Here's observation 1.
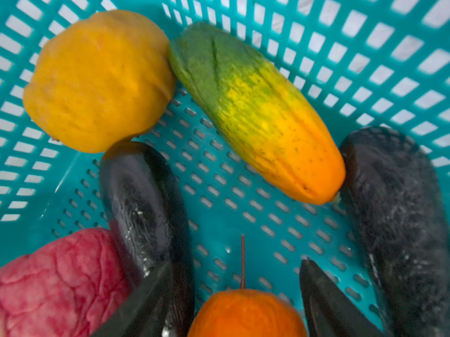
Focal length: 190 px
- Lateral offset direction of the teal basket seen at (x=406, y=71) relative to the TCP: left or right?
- Right, that's it.
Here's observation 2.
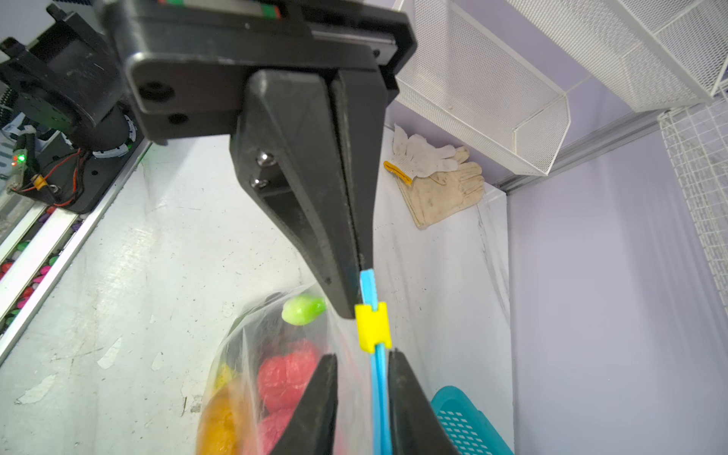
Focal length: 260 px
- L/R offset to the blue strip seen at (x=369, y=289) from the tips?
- Just about 0.5cm to the right.
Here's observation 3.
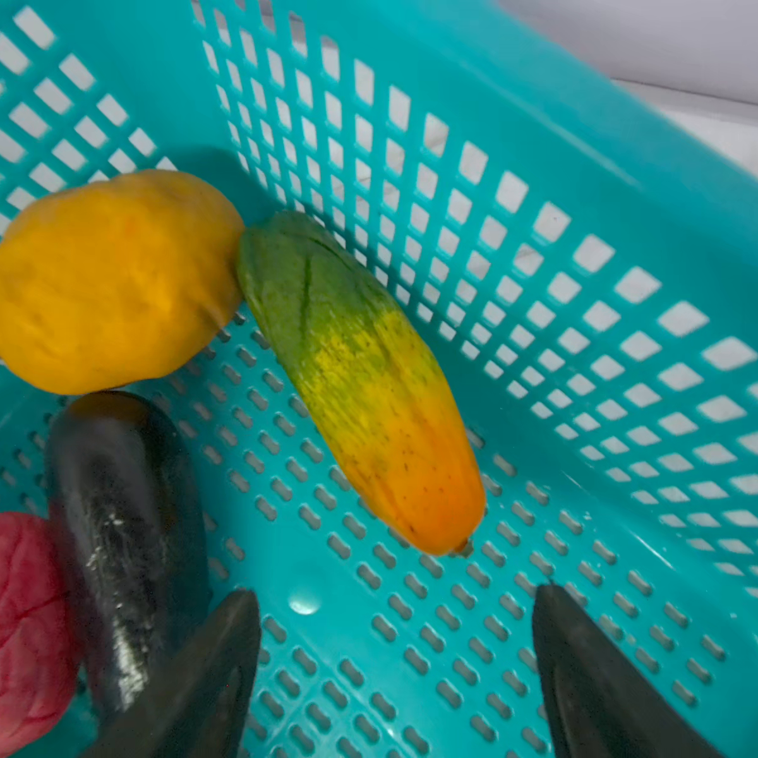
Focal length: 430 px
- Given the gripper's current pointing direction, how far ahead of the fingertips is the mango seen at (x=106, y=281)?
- 6.2cm from the fingertips.
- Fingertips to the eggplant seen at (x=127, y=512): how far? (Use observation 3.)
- roughly 8.7cm
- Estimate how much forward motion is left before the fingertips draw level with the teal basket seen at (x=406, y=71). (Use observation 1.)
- Estimated 2.2cm.
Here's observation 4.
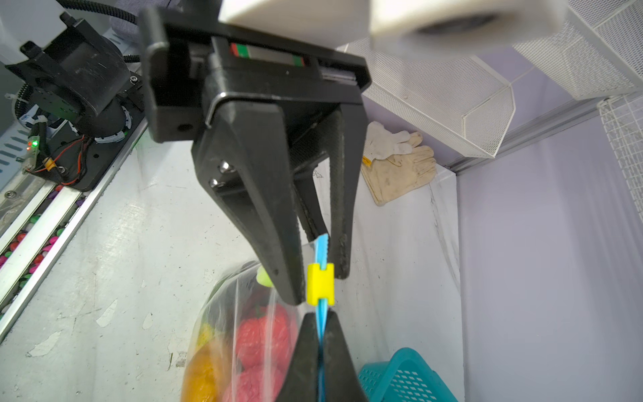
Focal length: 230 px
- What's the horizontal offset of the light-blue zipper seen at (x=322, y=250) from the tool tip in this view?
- Around 0.3cm to the right.
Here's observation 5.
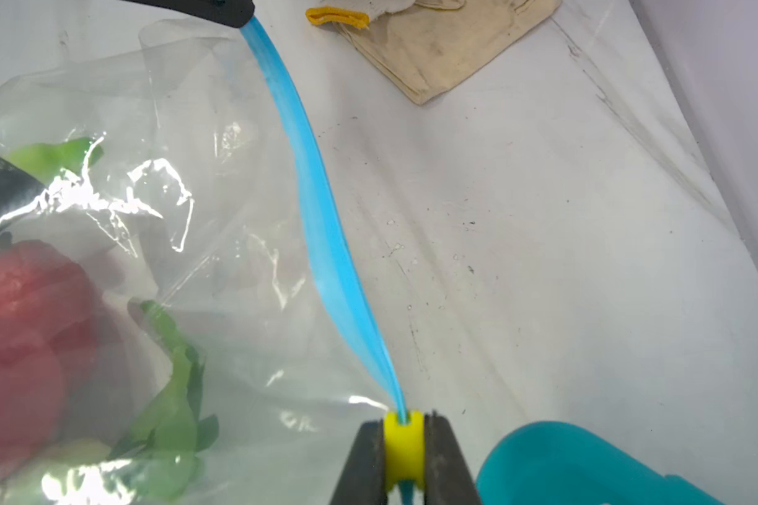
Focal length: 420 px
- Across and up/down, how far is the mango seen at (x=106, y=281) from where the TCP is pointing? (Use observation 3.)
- Shift it 8.2cm to the left and 5.2cm up.
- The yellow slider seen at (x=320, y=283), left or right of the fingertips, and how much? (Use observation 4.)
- 0.2cm to the right or so.
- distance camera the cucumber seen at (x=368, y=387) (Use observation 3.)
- Maybe 12.6cm.
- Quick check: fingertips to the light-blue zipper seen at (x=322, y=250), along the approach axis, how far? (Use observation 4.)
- 1.4cm ahead.
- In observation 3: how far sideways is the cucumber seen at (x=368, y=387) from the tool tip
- Should be 0.5cm to the left.
